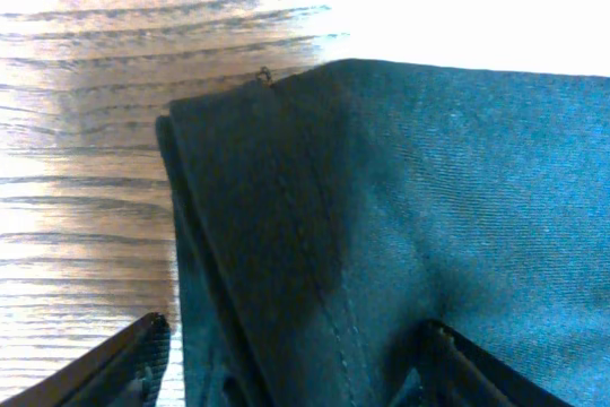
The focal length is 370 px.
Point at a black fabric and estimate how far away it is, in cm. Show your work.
Location: (404, 193)
Opposite edges: (407, 64), (408, 371)
Span in the image = √((408 - 407)² + (371 - 64)²) = 307 px
True span ≈ 7.1 cm
Distance from the camera = focal length × true span / span in the image = 370 × 7.1 / 307 = 8.6 cm
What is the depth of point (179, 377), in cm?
10.4
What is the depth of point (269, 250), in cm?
7.6
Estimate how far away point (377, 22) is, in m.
0.076
